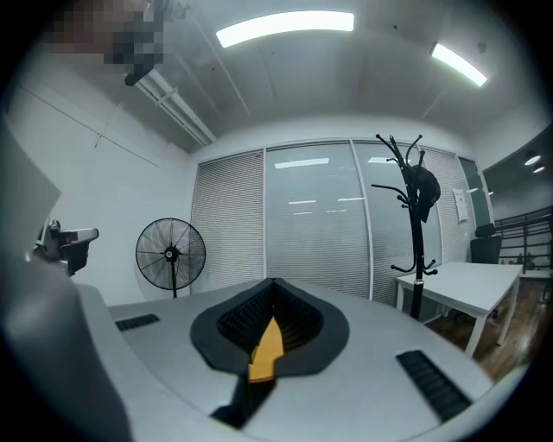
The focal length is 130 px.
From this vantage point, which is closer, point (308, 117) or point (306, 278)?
point (306, 278)

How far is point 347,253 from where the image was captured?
118.3 centimetres

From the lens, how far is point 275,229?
4.516 feet

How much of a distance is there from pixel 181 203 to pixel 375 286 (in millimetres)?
2651

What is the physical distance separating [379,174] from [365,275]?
1.122 metres

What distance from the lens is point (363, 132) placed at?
1324 millimetres

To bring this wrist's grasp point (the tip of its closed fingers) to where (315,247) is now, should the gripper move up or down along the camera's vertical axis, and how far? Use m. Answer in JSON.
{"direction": "down", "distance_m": 0.251}

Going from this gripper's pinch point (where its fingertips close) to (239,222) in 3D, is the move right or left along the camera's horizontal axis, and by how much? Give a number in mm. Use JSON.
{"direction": "left", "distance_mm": 412}

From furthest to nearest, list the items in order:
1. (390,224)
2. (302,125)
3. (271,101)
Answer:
(271,101) → (302,125) → (390,224)

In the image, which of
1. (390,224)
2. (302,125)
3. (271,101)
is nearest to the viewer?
(390,224)

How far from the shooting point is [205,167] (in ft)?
5.766

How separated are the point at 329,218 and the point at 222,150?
1.731 meters

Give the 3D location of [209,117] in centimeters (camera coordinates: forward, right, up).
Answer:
(185.2, -119.1, 179.0)

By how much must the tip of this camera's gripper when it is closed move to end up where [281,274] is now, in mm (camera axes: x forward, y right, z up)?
(1178, 63, -538)

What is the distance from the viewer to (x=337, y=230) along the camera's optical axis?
1.241m

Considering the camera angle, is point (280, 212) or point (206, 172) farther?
point (206, 172)

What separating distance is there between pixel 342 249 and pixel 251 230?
979 millimetres

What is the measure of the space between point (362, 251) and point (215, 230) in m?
1.683

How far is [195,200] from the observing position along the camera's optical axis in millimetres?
1685

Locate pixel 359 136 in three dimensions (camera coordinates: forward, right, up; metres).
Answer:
(1.327, 1.067, 1.023)

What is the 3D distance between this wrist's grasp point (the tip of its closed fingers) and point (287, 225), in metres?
1.256

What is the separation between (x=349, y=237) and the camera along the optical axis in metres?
1.204

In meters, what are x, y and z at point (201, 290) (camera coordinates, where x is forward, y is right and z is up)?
(1.442, -0.972, -0.964)

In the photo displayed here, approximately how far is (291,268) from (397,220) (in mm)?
1256

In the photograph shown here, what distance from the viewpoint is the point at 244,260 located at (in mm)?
1394

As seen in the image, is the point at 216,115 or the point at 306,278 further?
the point at 216,115

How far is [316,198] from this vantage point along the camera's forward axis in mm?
1337
